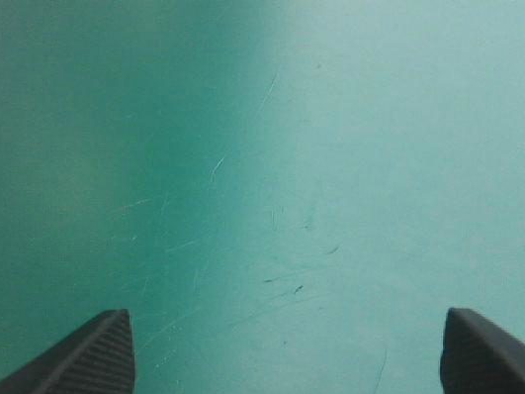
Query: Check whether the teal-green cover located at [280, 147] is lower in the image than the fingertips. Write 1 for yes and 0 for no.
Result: 0
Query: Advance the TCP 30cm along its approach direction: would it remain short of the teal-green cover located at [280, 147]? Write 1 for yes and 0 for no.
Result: 0
